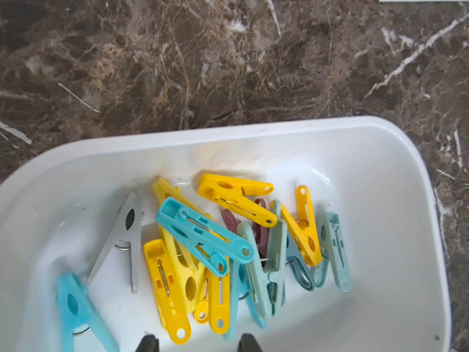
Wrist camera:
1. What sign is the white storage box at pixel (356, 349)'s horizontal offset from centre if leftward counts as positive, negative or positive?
Negative.
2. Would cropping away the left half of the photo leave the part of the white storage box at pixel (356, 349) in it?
Yes.
